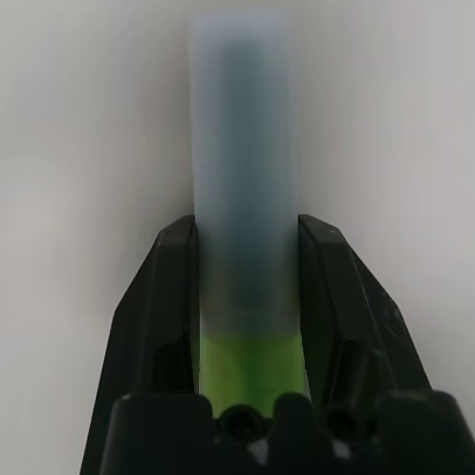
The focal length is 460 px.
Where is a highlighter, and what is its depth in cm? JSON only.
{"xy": [241, 185], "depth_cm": 11.1}
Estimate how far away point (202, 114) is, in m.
0.113
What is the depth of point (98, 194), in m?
0.150
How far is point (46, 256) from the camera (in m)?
0.154
